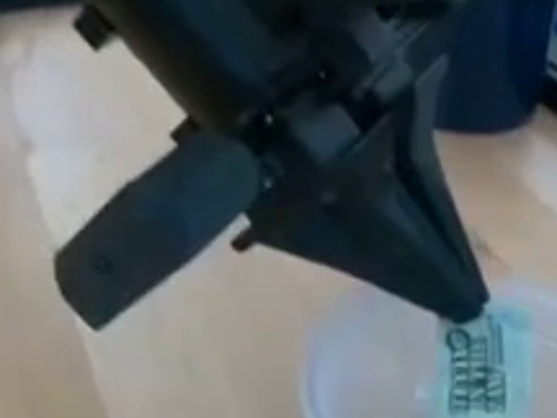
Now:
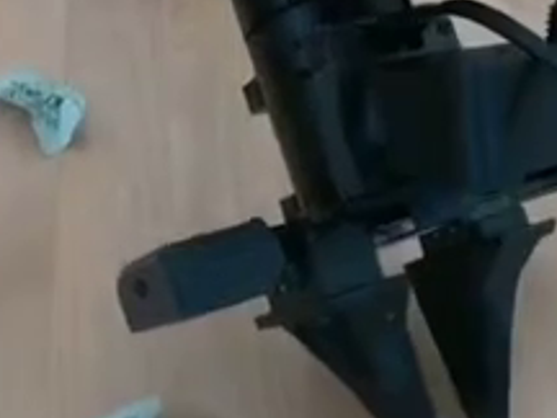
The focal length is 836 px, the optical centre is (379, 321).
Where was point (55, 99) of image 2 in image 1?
out of view
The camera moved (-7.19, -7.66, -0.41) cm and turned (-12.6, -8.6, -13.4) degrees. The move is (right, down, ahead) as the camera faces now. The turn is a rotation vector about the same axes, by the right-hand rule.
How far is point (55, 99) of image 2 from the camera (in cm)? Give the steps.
Same point in image 1: out of view, so can't triangulate
Estimated depth ≈ 37.3 cm
